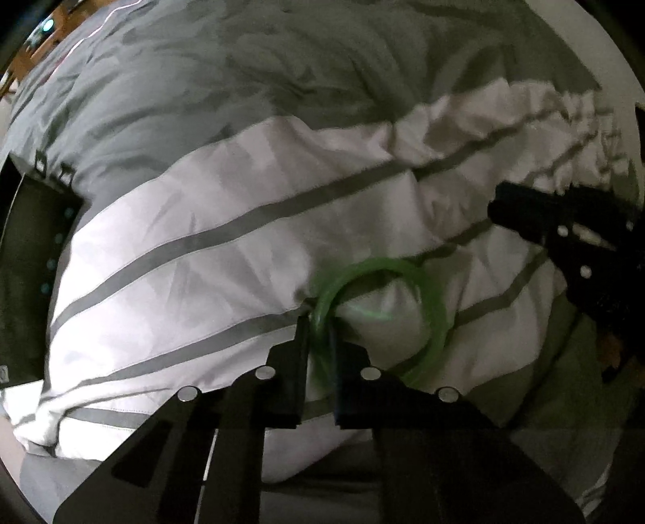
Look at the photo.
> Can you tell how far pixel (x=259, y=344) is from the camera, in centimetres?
Close to 10.7 centimetres.
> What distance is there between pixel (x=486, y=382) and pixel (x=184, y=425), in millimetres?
The distance is about 161 millimetres.
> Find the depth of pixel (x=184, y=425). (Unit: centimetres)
I'd say 5.2 centimetres.
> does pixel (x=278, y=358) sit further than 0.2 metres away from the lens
No.
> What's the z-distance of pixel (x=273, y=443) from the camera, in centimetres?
It's roughly 9.3 centimetres from the lens.
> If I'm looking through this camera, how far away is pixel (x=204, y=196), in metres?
Maybe 0.111 metres.
